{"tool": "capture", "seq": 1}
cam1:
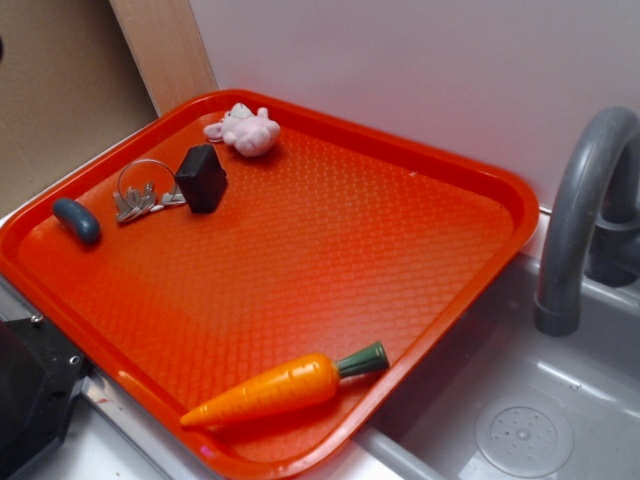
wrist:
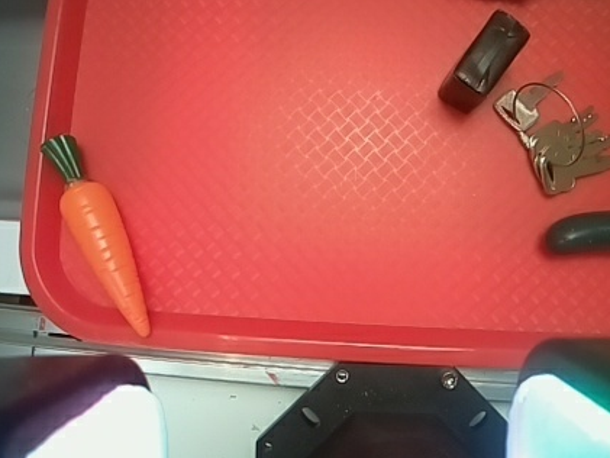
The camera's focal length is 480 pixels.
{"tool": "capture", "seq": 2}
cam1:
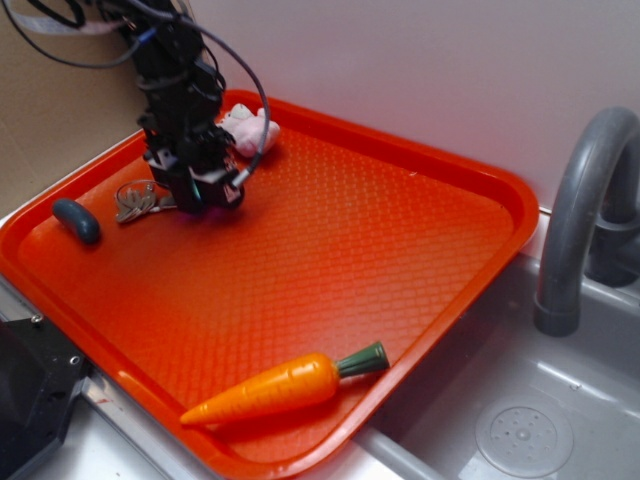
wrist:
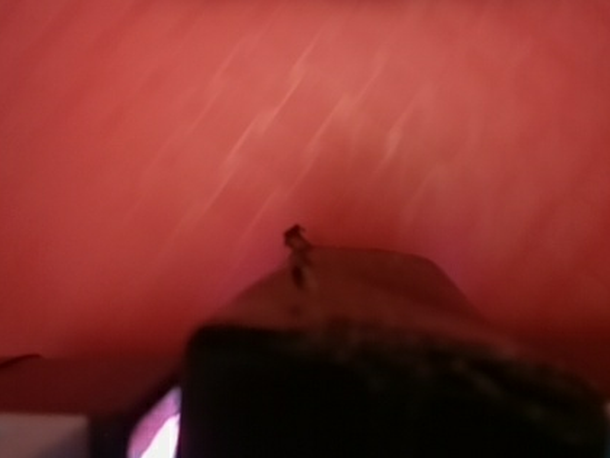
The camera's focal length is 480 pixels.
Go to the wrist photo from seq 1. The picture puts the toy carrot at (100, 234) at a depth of two hundred sixty-three millimetres.
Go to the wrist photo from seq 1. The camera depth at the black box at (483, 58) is two hundred thirty-seven millimetres.
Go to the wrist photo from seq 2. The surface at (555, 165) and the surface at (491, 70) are seventeen millimetres apart.
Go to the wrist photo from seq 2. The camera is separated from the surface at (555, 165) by sixty-seven millimetres.
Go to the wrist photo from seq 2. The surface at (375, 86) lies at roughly sixty-six millimetres from the camera.
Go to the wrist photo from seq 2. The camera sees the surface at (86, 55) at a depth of sixty-six millimetres.
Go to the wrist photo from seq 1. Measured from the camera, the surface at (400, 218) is two hundred seventy-two millimetres away.
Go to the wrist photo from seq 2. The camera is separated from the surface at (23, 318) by sixty-eight millimetres.
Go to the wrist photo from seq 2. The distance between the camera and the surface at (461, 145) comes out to sixty-seven millimetres.
